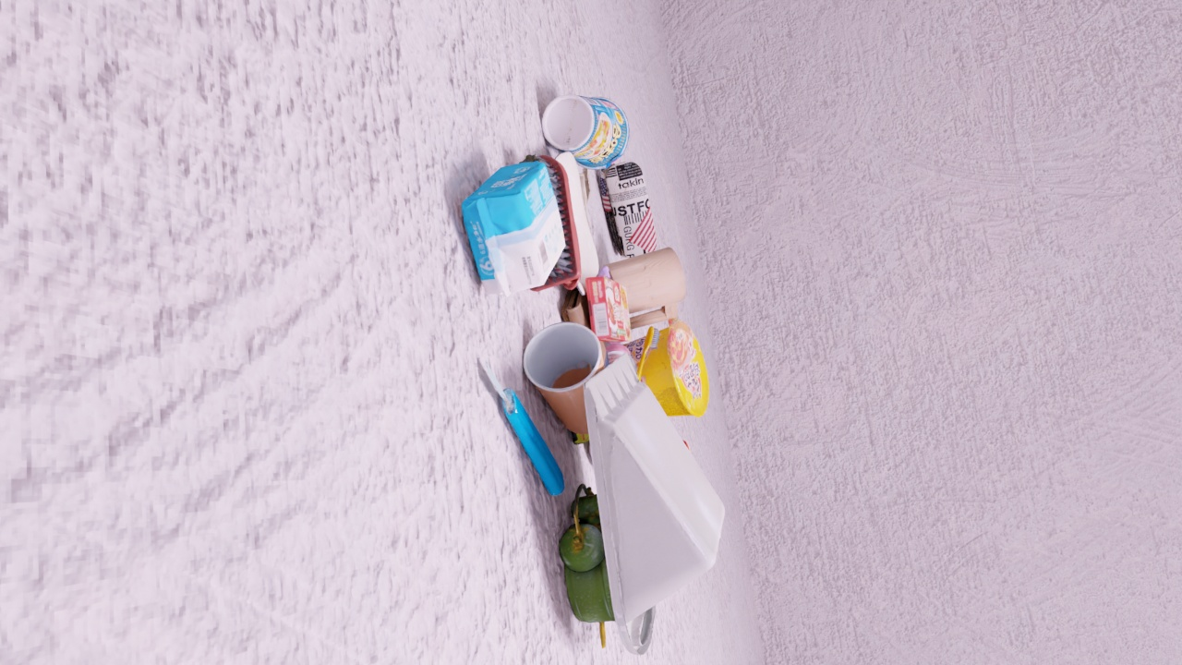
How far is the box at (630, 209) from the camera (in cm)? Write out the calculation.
Edges: (616, 164), (639, 255)
Actual size parallel to the image plane ≈ 15.5 cm
Size in the image = √((639 − 616)² + (255 − 164)²) = 94 px
Focal length ≈ 850 px
Depth = focal length × actual size / size in the image = 850 × 15.5 / 94 = 140.2 cm
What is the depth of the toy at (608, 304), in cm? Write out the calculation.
Edges: (606, 266), (618, 343)
Actual size parallel to the image plane ≈ 11.0 cm
Size in the image = √((618 − 606)² + (343 − 266)²) = 78 px
Depth = focal length × actual size / size in the image = 850 × 11.0 / 78 = 119.9 cm
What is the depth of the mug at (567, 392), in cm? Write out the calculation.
Edges: (570, 321), (570, 432)
Actual size parallel to the image plane ≈ 11.4 cm
Size in the image = 432 − 321 = 111 px
Depth = focal length × actual size / size in the image = 850 × 11.4 / 111 = 87.3 cm
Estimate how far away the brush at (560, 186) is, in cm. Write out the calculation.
Edges: (546, 155), (557, 285)
Actual size parallel to the image plane ≈ 13.8 cm
Size in the image = √((557 − 546)² + (285 − 155)²) = 130 px
Depth = focal length × actual size / size in the image = 850 × 13.8 / 130 = 90.2 cm
